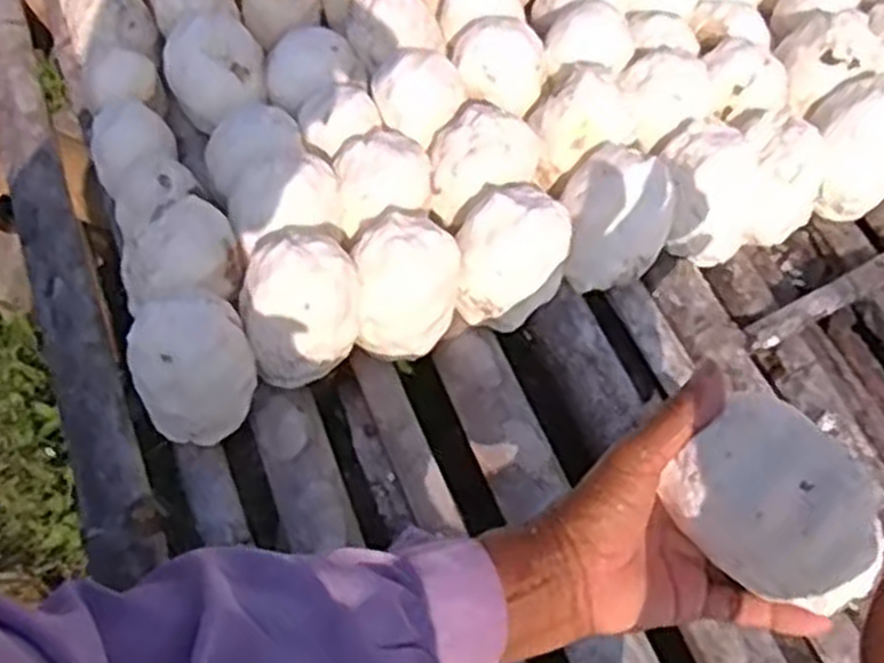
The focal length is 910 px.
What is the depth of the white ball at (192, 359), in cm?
61.5
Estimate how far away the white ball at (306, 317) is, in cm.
63.2
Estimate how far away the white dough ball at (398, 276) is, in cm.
65.4
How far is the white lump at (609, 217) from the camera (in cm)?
69.7
